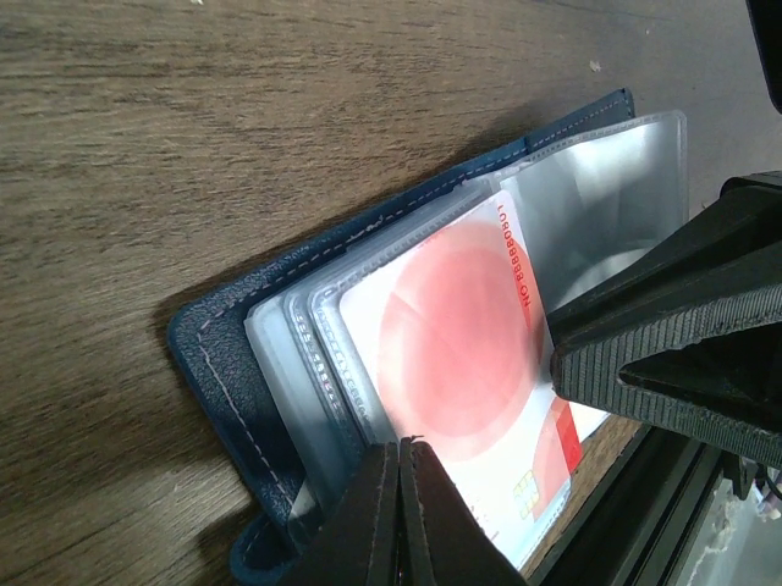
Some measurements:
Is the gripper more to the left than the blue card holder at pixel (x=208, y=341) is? No
